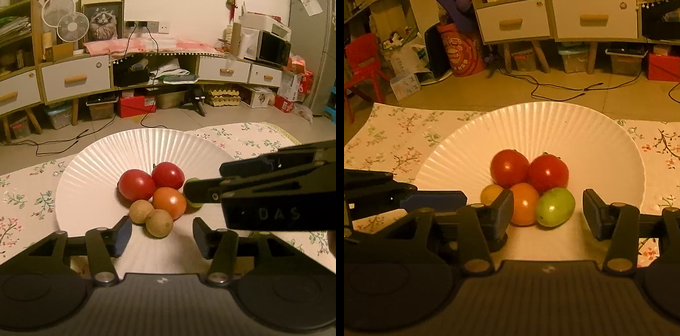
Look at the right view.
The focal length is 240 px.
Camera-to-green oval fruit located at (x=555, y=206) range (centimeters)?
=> 17.4 centimeters
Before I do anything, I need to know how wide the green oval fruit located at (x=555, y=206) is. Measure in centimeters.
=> 3.3 centimeters
